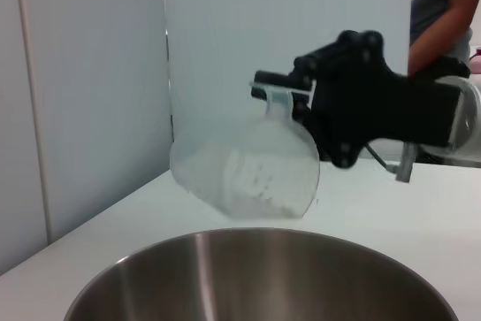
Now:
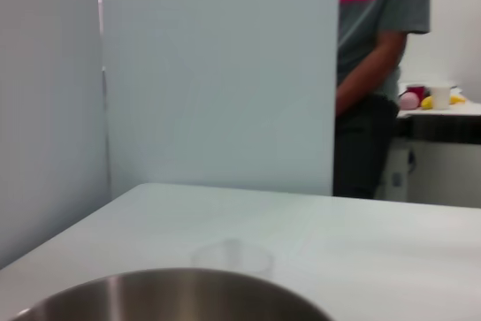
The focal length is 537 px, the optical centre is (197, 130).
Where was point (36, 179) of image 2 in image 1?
[108, 141]
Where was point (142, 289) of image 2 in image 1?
[229, 246]
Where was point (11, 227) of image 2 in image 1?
[86, 187]
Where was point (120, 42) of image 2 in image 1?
[185, 4]
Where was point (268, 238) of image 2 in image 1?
[340, 202]
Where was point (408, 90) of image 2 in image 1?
[477, 53]
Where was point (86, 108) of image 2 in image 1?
[152, 71]
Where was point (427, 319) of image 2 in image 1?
out of view
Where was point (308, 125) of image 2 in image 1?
hidden
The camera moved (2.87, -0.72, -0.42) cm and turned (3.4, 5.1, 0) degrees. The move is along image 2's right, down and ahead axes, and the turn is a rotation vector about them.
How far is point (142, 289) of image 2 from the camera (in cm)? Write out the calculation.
Same point in image 1: (229, 246)
Lens distortion: small
Without the rotation = (229, 246) rotated by (-3.4, -5.1, 0) degrees = (181, 280)
Disparity in x = 181 - 142 = 39 px
Pixels from centre = 181 - 197 = -16 px
Depth = (focal length * move right - pixels from centre * move ahead) / disparity = (537 * 2.87 - (-16) * (-0.42)) / 39 = (1541.19 - 6.72) / 39 = 1534.47 / 39 = 39.3 cm
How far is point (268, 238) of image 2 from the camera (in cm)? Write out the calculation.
Same point in image 1: (340, 202)
Lens distortion: small
Without the rotation = (340, 202) rotated by (-3.4, -5.1, 0) degrees = (291, 233)
Disparity in x = 291 - 268 = 23 px
Pixels from centre = 291 - 197 = 94 px
Depth = (focal length * move right - pixels from centre * move ahead) / disparity = (537 * 2.87 - 94 * (-0.42)) / 23 = (1541.19 - (-39.48)) / 23 = 1580.67 / 23 = 68.7 cm
